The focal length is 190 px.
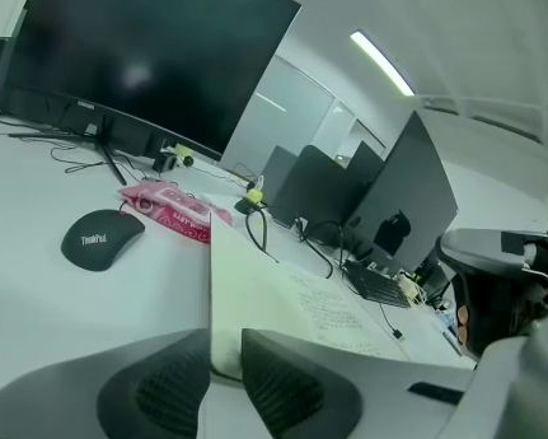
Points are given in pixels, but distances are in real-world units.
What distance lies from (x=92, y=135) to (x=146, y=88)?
0.23m

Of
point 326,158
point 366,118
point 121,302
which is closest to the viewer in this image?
point 121,302

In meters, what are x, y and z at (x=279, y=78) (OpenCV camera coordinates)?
(0.172, -2.175, 2.708)

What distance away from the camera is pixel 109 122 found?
346mm

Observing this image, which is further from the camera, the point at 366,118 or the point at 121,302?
the point at 366,118

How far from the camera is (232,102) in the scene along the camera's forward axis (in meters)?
0.34

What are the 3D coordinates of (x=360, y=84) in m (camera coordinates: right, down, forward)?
(1.659, -2.413, 3.162)

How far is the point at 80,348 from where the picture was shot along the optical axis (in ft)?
0.21

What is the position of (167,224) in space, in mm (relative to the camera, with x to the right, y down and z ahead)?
(-150, 6, 245)

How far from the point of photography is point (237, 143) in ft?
9.51

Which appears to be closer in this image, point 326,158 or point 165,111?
point 165,111

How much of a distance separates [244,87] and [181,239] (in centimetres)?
30.4

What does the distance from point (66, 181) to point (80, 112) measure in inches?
10.33

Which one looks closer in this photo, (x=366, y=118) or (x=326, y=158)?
(x=326, y=158)

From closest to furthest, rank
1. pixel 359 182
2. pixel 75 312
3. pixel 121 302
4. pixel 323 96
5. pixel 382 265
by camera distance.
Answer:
pixel 75 312
pixel 121 302
pixel 359 182
pixel 382 265
pixel 323 96

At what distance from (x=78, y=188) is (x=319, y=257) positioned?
0.60 m

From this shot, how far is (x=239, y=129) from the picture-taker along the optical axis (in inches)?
111.42

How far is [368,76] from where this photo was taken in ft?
10.30

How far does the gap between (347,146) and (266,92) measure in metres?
1.82

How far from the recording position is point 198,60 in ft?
0.95

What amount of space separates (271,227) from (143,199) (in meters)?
0.38

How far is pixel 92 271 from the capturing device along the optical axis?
0.11 metres

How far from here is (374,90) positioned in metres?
3.30
